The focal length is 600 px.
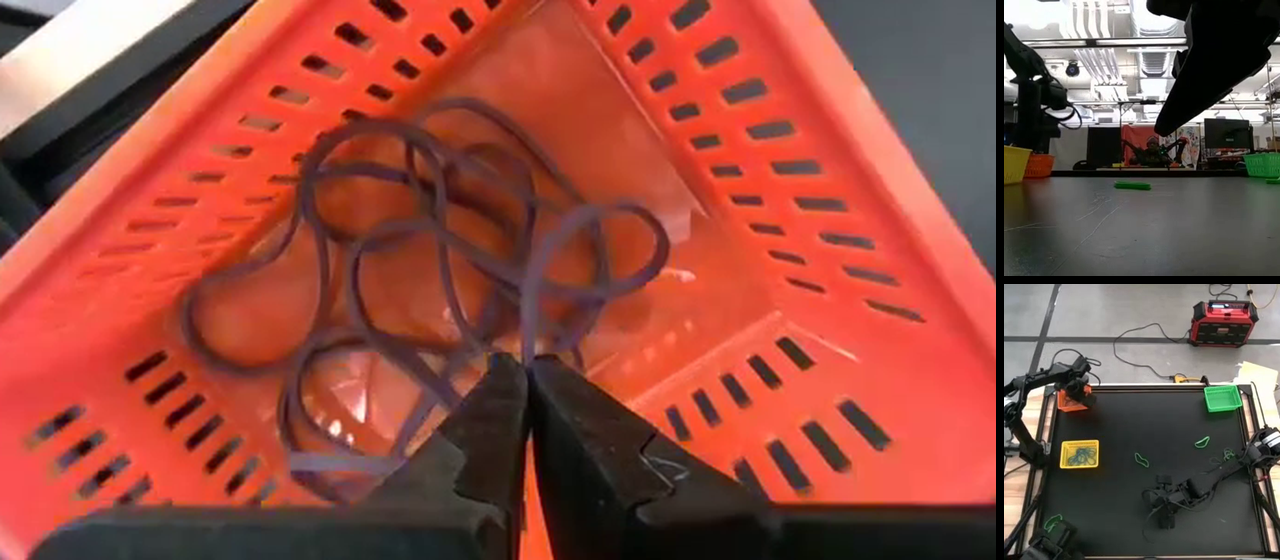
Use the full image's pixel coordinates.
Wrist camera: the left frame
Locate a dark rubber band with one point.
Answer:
[588, 261]

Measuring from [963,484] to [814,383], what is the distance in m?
0.030

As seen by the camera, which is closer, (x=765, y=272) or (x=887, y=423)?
(x=887, y=423)

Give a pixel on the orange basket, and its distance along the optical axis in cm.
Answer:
(765,141), 9.6 cm

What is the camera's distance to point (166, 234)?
112mm

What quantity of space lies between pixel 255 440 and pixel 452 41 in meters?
0.109

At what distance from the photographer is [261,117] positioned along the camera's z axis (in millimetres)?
99

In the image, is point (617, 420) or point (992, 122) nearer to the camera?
point (617, 420)

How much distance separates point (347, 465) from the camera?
15.0 centimetres

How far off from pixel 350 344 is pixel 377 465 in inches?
1.25

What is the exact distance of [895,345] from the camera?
105 mm

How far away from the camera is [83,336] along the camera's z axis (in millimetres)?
124

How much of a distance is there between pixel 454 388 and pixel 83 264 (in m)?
0.080

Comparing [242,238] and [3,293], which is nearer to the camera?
[3,293]

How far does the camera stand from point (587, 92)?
0.125m

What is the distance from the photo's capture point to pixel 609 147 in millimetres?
127

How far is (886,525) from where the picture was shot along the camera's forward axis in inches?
1.39

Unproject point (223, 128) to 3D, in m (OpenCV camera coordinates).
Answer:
(-0.043, -0.024, 0.092)

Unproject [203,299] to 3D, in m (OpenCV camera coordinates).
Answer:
(-0.073, 0.005, 0.145)
